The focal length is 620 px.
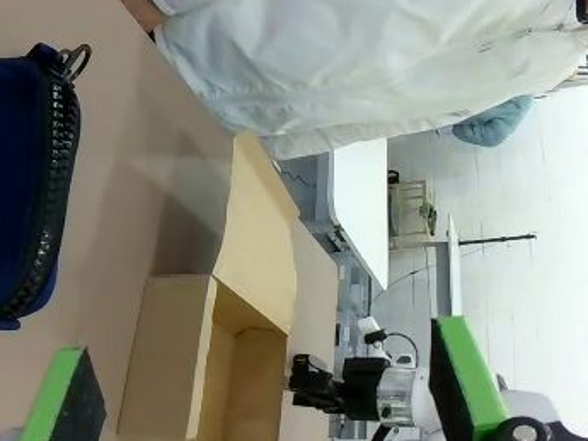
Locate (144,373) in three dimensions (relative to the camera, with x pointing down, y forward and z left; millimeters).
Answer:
(165, 634, 157)

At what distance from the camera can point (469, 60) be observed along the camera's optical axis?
845 mm

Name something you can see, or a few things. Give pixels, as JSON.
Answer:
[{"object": "box", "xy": [208, 361]}]

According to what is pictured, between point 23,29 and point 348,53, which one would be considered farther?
point 348,53

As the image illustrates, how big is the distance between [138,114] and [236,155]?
0.412 feet

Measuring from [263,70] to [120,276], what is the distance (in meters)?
0.363

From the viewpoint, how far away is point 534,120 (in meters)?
4.538

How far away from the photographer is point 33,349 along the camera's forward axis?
20.11 inches

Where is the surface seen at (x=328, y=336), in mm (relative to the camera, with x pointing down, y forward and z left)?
(243, 1284, -73)

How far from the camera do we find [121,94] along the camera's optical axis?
0.662 meters

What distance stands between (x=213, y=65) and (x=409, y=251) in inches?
142.54

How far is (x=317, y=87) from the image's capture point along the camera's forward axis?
84.9cm

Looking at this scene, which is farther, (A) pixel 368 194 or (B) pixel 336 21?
(A) pixel 368 194

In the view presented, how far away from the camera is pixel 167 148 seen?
0.748 metres

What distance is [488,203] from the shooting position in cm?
445.3

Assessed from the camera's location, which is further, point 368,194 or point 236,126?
point 368,194

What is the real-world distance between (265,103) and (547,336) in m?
3.685

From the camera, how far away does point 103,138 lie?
625mm
